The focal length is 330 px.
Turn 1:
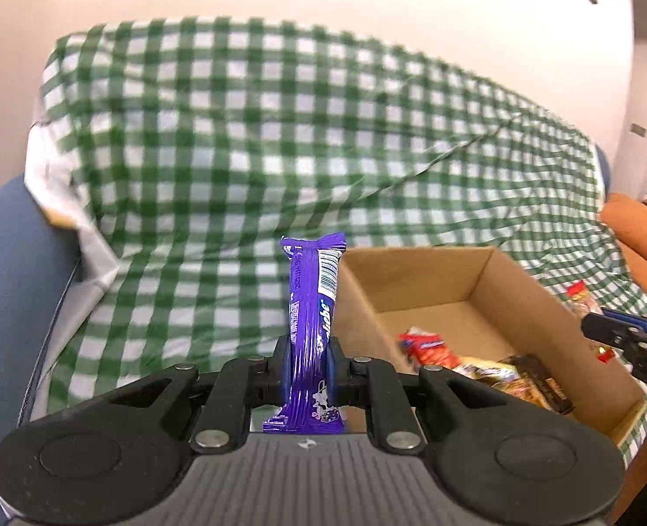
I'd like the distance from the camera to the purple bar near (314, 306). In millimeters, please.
Estimated at 159 mm.

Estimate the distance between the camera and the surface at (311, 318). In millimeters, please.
Approximately 156 mm.

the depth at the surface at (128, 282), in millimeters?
About 420 mm from the camera.

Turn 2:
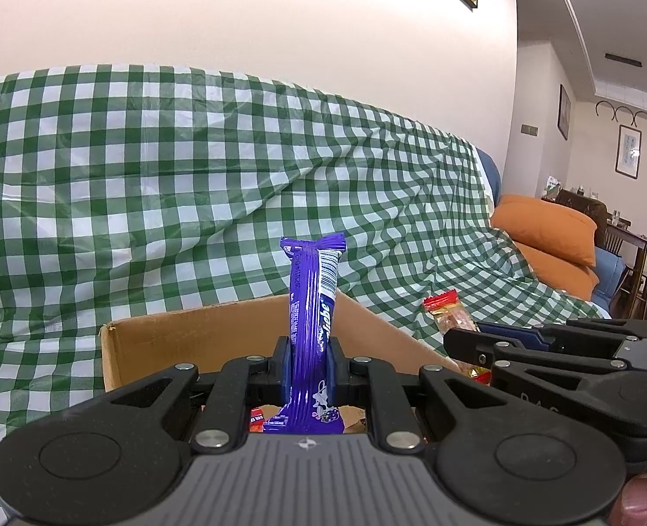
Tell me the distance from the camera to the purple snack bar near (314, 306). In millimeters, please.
Approximately 152 mm.

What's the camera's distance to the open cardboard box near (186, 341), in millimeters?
Roughly 317 mm.

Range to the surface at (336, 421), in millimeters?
Maybe 135 mm.

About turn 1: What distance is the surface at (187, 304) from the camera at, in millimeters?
420 mm or so.

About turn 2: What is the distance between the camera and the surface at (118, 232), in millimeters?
Its depth is about 438 mm.

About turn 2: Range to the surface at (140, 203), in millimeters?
Around 466 mm.

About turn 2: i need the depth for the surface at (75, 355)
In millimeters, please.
The surface at (75, 355) sits about 342 mm away.

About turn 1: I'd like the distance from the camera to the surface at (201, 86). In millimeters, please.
Close to 459 mm.

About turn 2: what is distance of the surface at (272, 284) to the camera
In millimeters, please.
Estimated at 578 mm.

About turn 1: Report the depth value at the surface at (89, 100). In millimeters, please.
It's roughly 354 mm from the lens.

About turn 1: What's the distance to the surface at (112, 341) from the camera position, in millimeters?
Approximately 336 mm.

